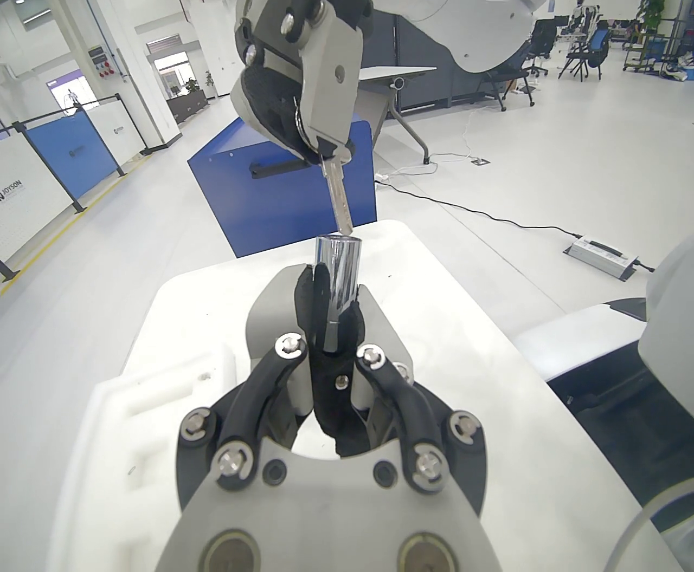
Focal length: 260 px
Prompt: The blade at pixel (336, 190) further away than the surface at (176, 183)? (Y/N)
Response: N

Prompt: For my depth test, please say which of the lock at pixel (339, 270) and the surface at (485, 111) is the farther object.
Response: the surface at (485, 111)

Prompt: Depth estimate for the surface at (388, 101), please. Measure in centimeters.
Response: 200.3 cm

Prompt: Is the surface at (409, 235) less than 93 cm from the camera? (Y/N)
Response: Y

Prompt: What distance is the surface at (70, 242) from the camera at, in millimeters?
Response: 2548 mm

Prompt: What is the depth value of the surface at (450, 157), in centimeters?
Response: 244.4 cm

